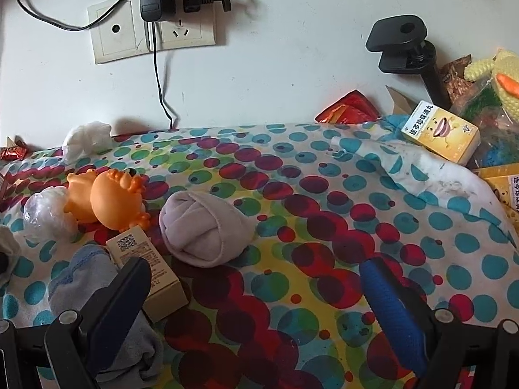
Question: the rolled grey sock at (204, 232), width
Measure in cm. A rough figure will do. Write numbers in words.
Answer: Six centimetres.

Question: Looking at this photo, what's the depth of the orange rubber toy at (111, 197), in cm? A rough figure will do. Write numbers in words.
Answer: Nineteen centimetres.

